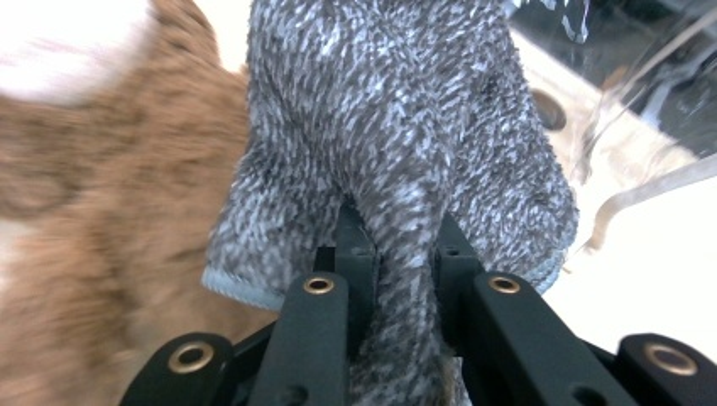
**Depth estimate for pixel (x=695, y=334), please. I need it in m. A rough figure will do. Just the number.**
0.28

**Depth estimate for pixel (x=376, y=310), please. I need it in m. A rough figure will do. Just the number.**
0.08

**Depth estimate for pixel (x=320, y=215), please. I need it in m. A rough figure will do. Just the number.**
0.10

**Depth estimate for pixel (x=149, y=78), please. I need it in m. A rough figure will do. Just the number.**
0.24

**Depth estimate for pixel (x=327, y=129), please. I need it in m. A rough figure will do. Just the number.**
0.09

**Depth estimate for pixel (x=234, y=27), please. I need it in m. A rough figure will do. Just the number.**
0.29

